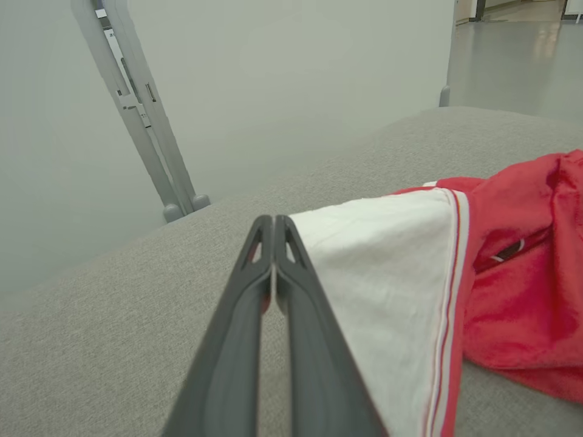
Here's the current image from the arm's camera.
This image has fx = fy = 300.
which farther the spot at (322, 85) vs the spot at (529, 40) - the spot at (529, 40)
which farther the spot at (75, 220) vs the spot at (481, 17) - the spot at (481, 17)
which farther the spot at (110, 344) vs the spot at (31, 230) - the spot at (31, 230)
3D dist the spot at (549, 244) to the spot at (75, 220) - 725 mm
